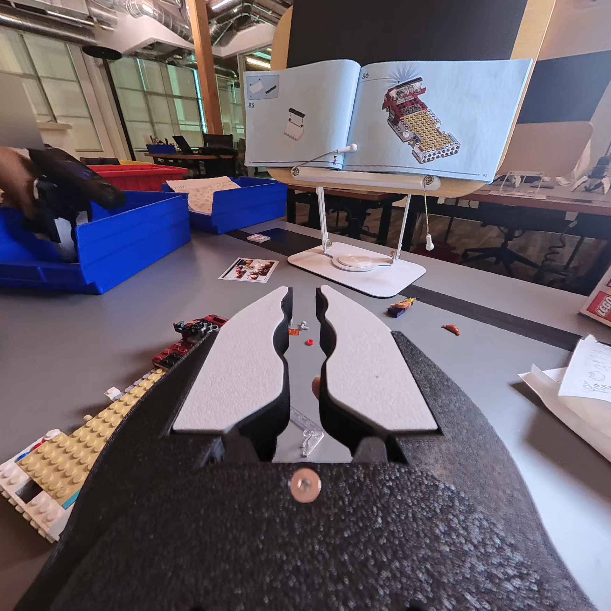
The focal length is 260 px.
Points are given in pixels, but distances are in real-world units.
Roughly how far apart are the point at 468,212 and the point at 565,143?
16.80 inches

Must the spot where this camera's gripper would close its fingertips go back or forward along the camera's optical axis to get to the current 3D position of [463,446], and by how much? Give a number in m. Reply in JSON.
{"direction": "back", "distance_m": 0.085}

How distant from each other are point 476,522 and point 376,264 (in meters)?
0.46

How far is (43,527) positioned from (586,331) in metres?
0.53

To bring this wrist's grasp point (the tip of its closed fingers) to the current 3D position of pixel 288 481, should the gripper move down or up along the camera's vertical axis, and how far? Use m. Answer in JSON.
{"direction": "down", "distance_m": 0.043}

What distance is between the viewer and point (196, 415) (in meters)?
0.07

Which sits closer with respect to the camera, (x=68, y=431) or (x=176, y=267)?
(x=68, y=431)

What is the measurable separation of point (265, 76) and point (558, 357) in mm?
534

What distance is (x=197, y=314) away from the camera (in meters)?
0.34

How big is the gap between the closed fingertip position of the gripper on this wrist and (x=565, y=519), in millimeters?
212

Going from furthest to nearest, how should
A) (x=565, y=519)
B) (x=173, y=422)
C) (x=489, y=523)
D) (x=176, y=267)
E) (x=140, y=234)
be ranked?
1. (x=176, y=267)
2. (x=140, y=234)
3. (x=565, y=519)
4. (x=173, y=422)
5. (x=489, y=523)

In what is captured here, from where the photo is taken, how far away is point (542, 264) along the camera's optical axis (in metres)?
2.25

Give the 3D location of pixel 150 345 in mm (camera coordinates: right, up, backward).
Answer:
(-173, -44, -287)

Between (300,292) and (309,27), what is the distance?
1.217ft

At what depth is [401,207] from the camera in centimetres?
419.0

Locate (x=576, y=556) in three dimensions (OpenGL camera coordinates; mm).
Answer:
(151, -140, -143)

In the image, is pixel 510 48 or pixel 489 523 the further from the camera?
pixel 510 48

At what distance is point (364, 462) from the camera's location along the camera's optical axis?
56 millimetres

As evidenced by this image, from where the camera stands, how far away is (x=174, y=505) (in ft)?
0.15

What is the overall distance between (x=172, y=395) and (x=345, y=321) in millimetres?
63

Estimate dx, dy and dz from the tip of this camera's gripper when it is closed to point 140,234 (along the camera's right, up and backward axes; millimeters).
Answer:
(-279, 112, -289)

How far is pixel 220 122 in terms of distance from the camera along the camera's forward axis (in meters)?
4.01

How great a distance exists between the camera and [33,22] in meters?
4.26

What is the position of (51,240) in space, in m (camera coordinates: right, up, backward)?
(-0.417, 0.107, -0.420)

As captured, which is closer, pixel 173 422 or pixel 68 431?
pixel 173 422

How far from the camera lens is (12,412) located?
21.2 cm

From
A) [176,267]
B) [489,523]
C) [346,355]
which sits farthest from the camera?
[176,267]
